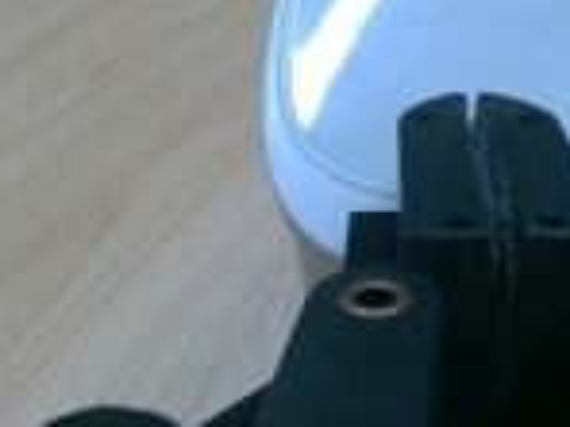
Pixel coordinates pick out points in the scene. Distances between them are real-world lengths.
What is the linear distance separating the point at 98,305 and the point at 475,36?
0.171 m

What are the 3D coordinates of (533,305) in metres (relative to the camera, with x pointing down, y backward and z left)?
(0.009, -0.081, -0.025)

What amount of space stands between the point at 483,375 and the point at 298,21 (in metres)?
0.071

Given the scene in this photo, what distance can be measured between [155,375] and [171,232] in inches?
2.12

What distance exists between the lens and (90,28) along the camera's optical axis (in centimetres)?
37.0

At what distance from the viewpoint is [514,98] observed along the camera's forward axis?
111 millimetres

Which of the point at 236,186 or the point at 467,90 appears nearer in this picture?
the point at 467,90

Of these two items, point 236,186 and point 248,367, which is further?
point 236,186

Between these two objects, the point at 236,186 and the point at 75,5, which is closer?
the point at 236,186

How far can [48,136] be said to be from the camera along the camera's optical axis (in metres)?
0.323

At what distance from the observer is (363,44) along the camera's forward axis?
0.128 m

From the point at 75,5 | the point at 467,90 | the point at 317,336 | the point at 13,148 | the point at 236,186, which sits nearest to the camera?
the point at 317,336

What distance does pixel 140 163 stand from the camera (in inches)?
12.05

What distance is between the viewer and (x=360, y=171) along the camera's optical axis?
111 mm

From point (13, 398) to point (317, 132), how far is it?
0.163m

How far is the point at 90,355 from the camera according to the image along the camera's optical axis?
0.252 metres

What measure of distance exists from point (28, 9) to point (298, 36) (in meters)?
0.287

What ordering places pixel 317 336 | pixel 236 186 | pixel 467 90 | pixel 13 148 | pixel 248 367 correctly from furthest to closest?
pixel 13 148 > pixel 236 186 > pixel 248 367 > pixel 467 90 > pixel 317 336

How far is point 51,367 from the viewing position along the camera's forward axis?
0.824 feet

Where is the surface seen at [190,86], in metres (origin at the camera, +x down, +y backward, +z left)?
(-0.050, -0.333, 0.035)

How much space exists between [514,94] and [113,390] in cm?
16.3

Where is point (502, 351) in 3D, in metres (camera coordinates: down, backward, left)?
(0.014, -0.085, -0.023)

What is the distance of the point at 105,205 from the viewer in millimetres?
293
